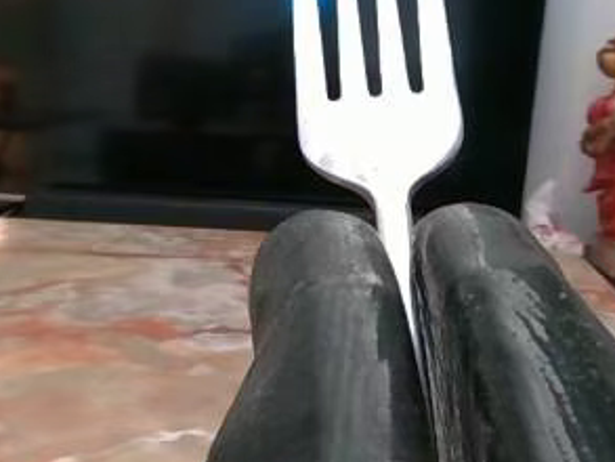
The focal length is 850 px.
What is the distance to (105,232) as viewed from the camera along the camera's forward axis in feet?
3.04

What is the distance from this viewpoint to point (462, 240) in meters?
0.09

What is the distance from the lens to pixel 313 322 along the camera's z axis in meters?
0.07

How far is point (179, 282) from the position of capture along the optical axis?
75.1cm

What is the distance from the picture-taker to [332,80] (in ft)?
0.47

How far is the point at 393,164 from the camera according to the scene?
4.62 inches

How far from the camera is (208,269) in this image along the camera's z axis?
0.80m

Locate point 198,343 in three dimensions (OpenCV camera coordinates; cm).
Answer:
(-7.8, 8.1, 60.1)

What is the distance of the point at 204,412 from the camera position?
19.29 inches

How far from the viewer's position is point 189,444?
17.80 inches
